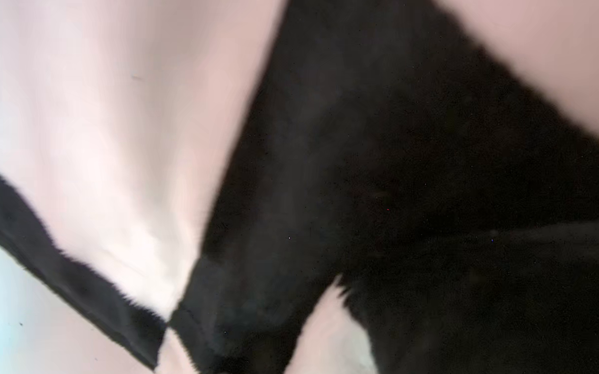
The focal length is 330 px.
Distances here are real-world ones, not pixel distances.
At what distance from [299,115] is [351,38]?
2.2 centimetres

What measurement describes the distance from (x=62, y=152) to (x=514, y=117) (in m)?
0.154

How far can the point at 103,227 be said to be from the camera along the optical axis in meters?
0.150

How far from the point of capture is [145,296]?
163 millimetres

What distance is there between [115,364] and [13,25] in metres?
0.211

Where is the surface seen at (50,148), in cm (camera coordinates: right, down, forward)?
(-9.7, -1.4, 14.1)

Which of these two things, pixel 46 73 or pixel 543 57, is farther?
pixel 46 73

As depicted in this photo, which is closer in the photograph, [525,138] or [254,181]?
[525,138]

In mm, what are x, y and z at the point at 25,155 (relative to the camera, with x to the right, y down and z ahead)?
(-119, -12, 157)

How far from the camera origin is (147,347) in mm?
175

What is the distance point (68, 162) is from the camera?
0.139 metres

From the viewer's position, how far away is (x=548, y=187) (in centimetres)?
7.5

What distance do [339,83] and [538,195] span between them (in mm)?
54

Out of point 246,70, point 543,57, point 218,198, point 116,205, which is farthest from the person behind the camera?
point 116,205

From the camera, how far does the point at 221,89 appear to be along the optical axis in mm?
95

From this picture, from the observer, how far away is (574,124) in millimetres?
69

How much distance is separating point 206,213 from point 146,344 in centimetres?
9.9

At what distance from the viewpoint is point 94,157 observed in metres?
0.127

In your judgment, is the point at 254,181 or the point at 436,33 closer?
the point at 436,33

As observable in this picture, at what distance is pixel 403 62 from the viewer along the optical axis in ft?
0.242

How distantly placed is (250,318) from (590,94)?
120mm

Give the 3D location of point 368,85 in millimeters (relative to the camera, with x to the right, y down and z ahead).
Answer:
(16, -22, 78)

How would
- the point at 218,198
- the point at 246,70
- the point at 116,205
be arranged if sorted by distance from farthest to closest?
the point at 116,205
the point at 218,198
the point at 246,70
